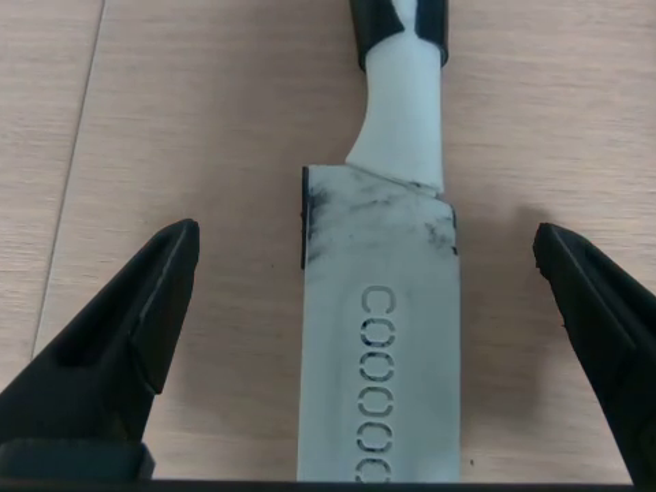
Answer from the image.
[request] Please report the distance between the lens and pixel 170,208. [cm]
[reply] 15.0 cm
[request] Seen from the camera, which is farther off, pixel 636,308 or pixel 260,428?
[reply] Pixel 260,428
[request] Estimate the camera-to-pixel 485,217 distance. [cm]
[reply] 14.4 cm
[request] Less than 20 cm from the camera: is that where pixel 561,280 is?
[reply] Yes
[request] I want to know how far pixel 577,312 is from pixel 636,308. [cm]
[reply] 1.5 cm
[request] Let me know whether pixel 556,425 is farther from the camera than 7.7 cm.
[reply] Yes
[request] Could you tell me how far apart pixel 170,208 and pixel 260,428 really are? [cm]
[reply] 7.7 cm
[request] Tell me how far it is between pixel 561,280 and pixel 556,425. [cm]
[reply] 5.5 cm
